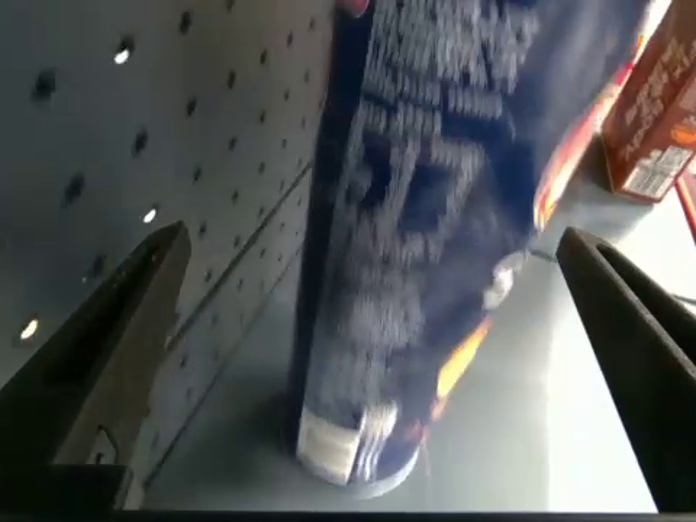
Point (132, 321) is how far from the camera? 9.0 cm
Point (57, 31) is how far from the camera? 9.5 cm
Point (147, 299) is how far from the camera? 9.6 cm
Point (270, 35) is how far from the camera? 18.5 cm
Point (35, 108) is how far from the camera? 9.6 cm
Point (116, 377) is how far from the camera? 8.3 cm
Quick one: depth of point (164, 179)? 14.8 cm
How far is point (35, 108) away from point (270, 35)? 11.0 cm
